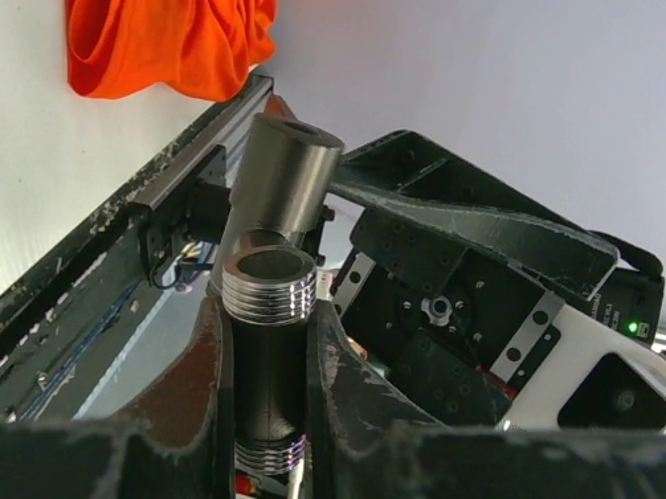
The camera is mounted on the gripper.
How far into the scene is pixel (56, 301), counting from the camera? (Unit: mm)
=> About 404 millimeters
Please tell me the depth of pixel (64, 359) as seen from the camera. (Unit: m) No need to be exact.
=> About 0.43 meters
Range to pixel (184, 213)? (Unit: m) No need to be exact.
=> About 0.59 meters
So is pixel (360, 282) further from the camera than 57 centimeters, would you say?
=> No
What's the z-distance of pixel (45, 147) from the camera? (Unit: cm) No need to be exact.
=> About 35 centimeters
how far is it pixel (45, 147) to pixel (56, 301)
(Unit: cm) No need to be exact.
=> About 12 centimeters
